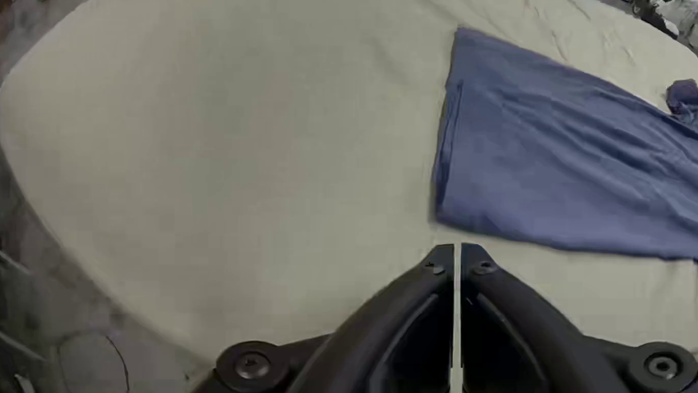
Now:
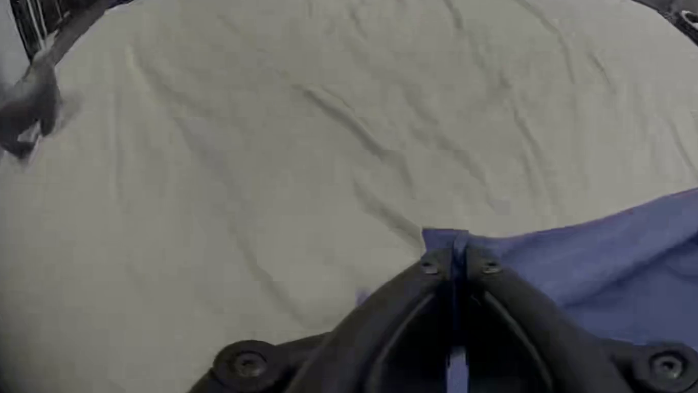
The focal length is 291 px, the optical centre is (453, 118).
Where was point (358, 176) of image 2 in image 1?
[452, 39]
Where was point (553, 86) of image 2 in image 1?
[588, 50]
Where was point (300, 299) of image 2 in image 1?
[402, 75]
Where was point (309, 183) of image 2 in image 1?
[420, 33]
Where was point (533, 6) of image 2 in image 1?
[583, 11]
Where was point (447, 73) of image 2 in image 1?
[514, 20]
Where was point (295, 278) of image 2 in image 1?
[402, 65]
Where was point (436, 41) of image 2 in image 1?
[508, 4]
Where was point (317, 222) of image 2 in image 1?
[423, 48]
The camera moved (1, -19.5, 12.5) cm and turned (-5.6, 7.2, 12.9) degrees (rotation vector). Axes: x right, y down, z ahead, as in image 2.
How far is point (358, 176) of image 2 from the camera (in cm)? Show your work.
Same point in image 1: (452, 39)
Lens distortion: small
Without the rotation = (452, 39) rotated by (5.6, -7.2, -12.9) degrees = (393, 13)
Parallax in y = 13 - 176 = -163 px
Pixels from centre = 13 - 118 = -105 px
Depth = (focal length * move down - pixels from centre * move ahead) / parallax = (291 * (-19.5) - (-105) * 12.5) / (-163) = (-5674.5 - (-1312.5)) / (-163) = -4362 / (-163) = 26.8 cm
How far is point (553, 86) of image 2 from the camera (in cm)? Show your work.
Same point in image 1: (588, 50)
Lens distortion: too large to triangulate
Depth by eye ~ 43.1 cm
